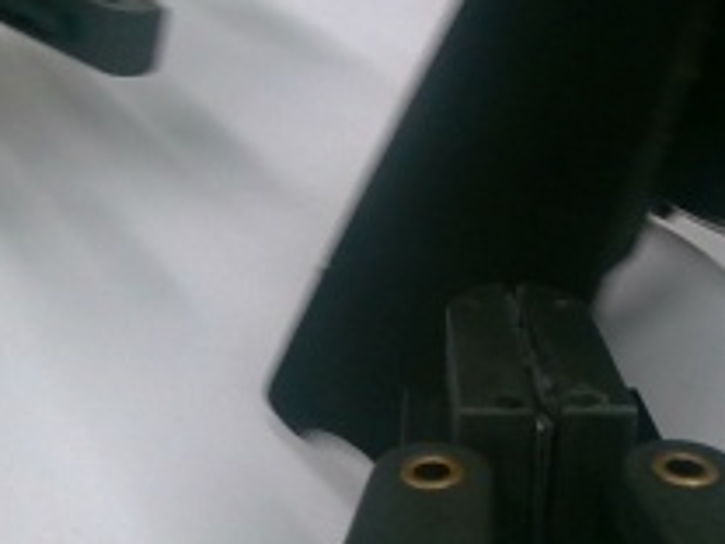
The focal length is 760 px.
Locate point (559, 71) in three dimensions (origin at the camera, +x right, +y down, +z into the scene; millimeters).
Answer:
(26, -27, 99)

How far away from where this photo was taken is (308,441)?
0.175 m

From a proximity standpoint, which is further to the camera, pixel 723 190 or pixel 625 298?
pixel 625 298

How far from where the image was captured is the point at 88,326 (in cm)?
20.5

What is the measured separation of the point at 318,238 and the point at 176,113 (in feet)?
0.263

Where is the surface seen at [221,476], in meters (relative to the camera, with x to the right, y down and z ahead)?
(-0.031, 0.046, 0.172)

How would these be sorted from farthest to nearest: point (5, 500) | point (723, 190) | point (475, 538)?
point (5, 500) > point (723, 190) > point (475, 538)

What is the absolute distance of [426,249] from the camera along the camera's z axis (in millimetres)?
121

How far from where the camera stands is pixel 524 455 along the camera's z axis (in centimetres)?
7.5

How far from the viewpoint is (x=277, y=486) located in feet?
0.552

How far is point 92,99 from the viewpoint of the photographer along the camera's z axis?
0.272 metres

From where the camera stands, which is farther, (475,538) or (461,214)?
(461,214)

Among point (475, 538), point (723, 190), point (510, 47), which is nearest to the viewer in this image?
point (475, 538)

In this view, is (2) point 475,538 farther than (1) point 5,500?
No

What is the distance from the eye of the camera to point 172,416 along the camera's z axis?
183mm

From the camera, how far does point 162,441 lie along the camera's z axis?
0.179 m

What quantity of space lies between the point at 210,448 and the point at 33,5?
0.125 meters

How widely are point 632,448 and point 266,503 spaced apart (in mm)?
110

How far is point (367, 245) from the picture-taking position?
0.131 meters

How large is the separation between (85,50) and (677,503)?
191 millimetres

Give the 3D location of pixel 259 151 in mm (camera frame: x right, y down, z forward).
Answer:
(-32, -38, 245)

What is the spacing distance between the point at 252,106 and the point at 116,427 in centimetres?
12.2
